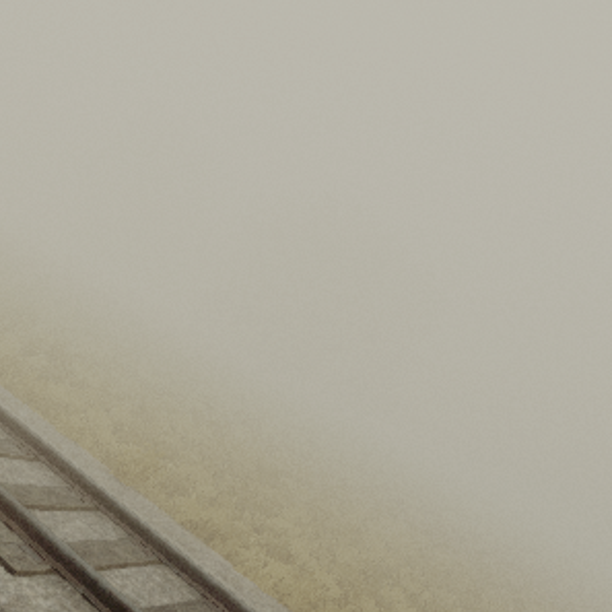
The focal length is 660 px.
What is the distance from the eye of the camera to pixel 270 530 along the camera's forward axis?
39.2ft

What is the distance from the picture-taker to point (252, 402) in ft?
98.7

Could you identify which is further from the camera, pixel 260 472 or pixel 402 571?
pixel 260 472

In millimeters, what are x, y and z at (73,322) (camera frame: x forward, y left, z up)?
(22909, 7846, -739)

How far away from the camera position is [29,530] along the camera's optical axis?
581cm

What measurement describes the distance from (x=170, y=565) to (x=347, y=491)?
14245 millimetres

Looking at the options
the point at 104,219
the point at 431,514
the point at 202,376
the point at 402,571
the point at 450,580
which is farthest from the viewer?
the point at 104,219

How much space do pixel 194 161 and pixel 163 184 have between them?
479cm

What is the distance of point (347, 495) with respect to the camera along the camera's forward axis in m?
19.4

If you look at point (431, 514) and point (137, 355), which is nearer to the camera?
point (137, 355)

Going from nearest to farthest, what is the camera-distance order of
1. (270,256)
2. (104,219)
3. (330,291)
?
(330,291) < (270,256) < (104,219)

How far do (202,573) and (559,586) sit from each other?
83.5ft

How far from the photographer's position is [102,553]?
629cm

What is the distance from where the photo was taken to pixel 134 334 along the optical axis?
29661mm

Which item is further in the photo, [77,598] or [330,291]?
[330,291]

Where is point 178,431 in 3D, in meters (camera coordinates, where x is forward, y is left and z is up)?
(15.44, 2.99, -3.05)

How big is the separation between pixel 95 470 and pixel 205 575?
3298mm

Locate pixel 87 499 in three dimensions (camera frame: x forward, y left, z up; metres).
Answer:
(7.43, 2.50, -2.26)

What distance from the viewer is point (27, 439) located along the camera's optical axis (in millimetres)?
8136
